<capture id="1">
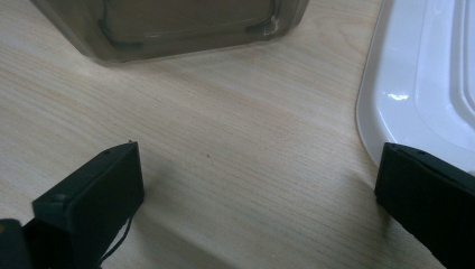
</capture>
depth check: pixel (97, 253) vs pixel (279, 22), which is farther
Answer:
pixel (279, 22)
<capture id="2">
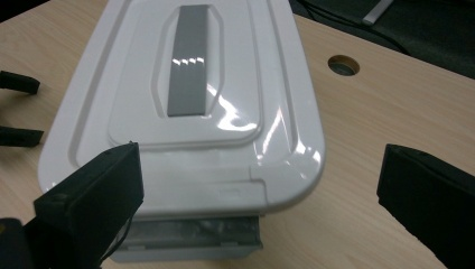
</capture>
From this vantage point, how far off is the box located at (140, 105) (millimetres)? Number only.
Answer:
167
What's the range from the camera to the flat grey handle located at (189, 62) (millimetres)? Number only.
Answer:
188
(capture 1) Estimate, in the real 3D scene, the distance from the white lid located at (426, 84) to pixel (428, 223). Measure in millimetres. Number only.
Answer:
80
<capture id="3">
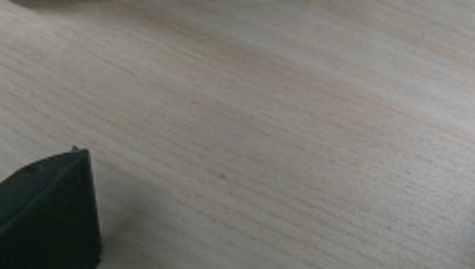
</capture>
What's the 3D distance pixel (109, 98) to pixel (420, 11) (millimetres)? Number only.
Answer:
86
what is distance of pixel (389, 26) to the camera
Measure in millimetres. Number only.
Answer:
122
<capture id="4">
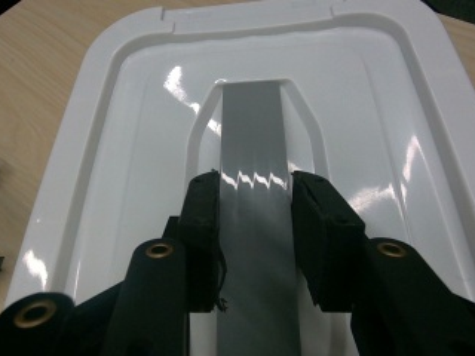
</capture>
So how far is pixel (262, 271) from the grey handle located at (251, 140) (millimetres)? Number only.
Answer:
47
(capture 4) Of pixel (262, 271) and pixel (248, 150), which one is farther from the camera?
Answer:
pixel (248, 150)
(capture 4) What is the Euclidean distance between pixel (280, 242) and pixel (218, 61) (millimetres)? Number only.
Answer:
109
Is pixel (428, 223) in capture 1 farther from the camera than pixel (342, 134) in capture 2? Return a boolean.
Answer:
False
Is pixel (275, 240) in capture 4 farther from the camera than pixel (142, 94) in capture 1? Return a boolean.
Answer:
False
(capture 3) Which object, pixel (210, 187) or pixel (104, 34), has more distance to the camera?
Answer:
pixel (104, 34)
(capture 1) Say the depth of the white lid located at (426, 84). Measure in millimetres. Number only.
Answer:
117
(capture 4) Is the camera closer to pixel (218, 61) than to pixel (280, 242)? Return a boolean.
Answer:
False
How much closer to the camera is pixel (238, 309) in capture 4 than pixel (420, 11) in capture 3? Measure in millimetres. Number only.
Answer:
38
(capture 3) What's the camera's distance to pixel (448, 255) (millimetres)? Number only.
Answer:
94
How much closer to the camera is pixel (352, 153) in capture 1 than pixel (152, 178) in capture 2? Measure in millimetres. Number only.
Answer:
35
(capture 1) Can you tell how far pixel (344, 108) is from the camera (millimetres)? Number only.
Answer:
116
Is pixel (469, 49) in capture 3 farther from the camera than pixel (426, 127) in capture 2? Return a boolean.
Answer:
False
